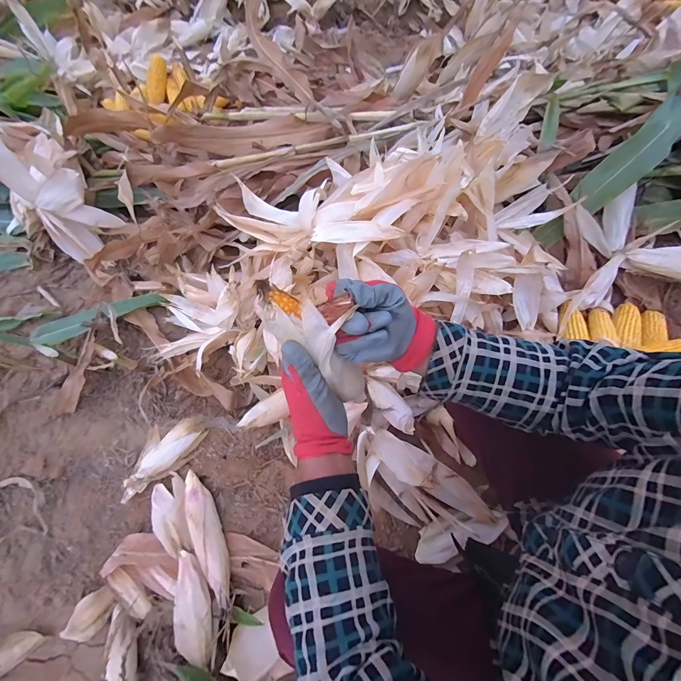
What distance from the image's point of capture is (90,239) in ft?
3.593

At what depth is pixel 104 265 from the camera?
1.078 metres

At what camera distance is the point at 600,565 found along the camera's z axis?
22.5cm

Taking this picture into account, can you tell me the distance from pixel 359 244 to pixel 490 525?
26.18 inches

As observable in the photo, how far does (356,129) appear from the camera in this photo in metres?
0.962

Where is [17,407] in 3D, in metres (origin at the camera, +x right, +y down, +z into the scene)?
(-0.934, 0.194, 0.907)

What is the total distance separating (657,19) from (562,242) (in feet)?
3.499

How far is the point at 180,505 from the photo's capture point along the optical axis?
2.383ft

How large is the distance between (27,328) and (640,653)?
1478 millimetres

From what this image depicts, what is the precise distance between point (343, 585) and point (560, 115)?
1.174 meters

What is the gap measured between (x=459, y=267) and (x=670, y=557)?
1.923 feet

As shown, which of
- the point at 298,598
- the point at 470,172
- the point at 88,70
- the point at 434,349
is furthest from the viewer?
the point at 88,70

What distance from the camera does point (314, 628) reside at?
254 mm

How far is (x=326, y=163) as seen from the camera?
86.4 centimetres

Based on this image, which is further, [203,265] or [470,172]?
[203,265]

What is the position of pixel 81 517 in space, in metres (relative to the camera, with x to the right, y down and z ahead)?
(-0.629, 0.430, 0.761)

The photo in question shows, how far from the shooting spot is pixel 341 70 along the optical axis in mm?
1269

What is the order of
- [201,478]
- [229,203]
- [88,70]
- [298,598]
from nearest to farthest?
1. [298,598]
2. [201,478]
3. [229,203]
4. [88,70]

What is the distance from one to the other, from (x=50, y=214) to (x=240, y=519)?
113.3cm

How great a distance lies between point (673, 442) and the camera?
0.801 ft

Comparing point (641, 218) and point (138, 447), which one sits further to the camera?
point (641, 218)

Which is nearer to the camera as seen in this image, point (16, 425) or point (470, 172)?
point (470, 172)

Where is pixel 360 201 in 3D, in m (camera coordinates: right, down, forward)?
(0.049, -0.338, 0.761)
